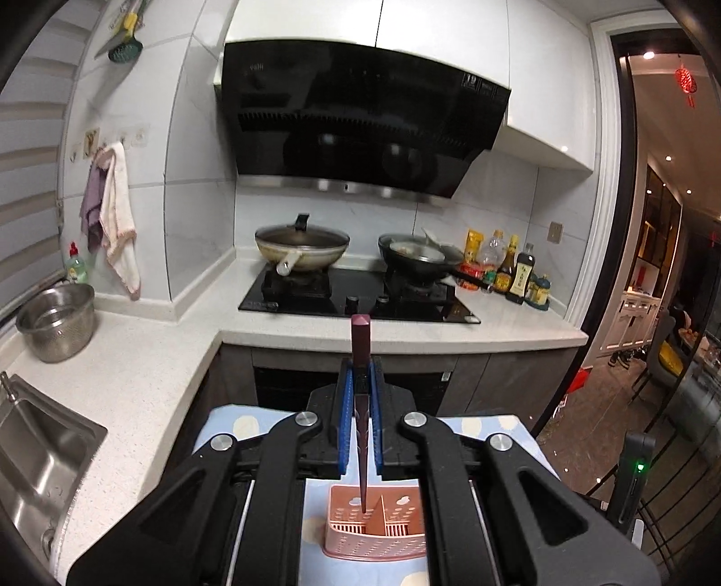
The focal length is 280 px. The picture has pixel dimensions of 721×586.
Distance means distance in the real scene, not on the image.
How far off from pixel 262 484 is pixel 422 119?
91.3 centimetres

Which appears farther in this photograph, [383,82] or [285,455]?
[383,82]

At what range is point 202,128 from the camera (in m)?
0.602

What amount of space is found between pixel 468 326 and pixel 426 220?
22.29 inches

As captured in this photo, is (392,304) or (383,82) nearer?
(383,82)

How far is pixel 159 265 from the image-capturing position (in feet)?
1.836

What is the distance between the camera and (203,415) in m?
0.494

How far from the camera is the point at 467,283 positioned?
115.5 centimetres

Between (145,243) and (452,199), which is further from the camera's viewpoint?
(452,199)

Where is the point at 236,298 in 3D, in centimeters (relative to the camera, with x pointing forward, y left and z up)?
(80.4, 38.8, -1.7)

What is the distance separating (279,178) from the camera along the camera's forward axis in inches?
39.45

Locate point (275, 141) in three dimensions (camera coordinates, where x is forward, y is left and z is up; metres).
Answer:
(0.855, 0.308, 0.542)

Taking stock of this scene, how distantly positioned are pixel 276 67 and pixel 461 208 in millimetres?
981

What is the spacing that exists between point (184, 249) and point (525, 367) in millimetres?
1176

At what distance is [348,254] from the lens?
4.001 ft

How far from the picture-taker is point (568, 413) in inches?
59.06

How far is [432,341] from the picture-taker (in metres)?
0.729
